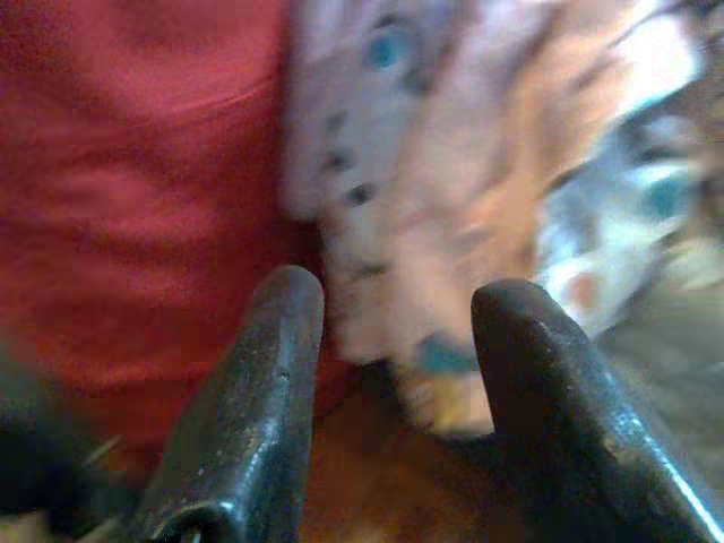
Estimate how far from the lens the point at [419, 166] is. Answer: 33.0 cm
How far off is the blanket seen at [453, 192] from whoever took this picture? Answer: 31.0 cm
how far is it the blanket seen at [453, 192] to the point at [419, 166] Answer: 3.6 cm
